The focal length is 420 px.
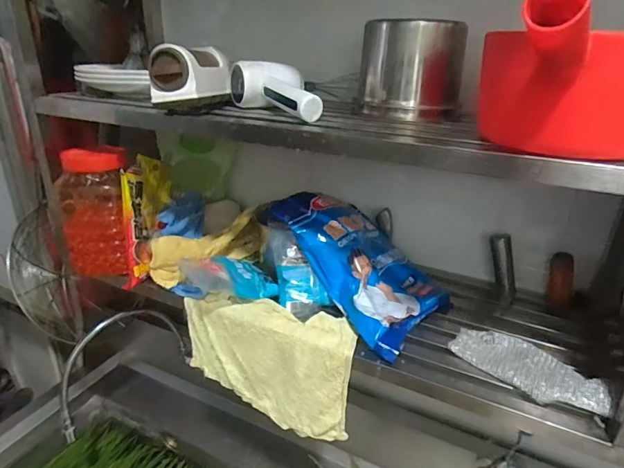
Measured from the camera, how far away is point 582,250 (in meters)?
0.668

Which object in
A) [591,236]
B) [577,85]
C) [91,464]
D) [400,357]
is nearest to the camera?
[577,85]

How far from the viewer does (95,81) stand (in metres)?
0.765

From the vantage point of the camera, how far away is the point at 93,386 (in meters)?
1.105

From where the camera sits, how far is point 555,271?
2.149 ft

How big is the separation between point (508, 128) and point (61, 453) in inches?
46.37

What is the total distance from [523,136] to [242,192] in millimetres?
661

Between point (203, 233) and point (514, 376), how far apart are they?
58.5 centimetres

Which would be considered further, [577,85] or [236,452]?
[236,452]

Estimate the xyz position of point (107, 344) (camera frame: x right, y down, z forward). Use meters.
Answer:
(-0.575, 0.311, 1.175)

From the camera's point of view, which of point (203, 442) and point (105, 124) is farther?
point (203, 442)

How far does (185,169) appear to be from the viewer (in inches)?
36.12

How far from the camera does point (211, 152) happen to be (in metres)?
0.902

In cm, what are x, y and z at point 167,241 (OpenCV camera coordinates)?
(-25.2, 1.4, 73.0)

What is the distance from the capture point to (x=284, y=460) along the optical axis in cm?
98.9

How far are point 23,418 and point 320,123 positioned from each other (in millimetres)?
1007

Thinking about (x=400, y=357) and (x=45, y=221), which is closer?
(x=400, y=357)

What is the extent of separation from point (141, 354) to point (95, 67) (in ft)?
2.725

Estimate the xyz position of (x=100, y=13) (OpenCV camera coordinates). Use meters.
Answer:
(-0.454, -0.474, 0.897)

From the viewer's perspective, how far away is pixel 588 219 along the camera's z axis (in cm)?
65.4

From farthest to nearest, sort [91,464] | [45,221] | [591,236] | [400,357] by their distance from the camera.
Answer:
1. [91,464]
2. [45,221]
3. [591,236]
4. [400,357]

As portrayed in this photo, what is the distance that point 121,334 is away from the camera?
119.6cm

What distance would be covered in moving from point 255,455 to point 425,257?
0.621 metres
